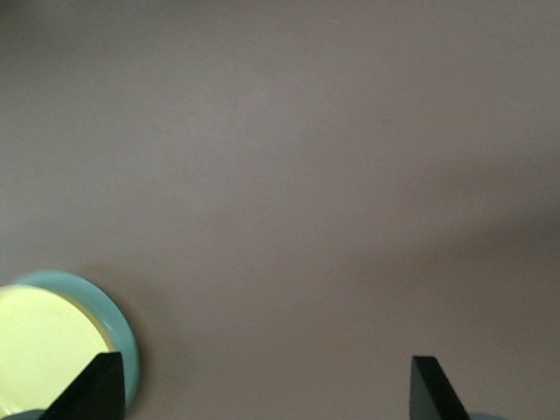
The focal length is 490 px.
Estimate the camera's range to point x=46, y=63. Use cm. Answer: 50.7 centimetres
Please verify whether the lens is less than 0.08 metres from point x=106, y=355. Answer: no
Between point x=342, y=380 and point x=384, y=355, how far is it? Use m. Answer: 0.049 metres
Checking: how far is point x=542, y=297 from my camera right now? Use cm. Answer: 41.8 centimetres
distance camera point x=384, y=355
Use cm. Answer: 46.4 centimetres
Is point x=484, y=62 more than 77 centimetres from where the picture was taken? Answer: no
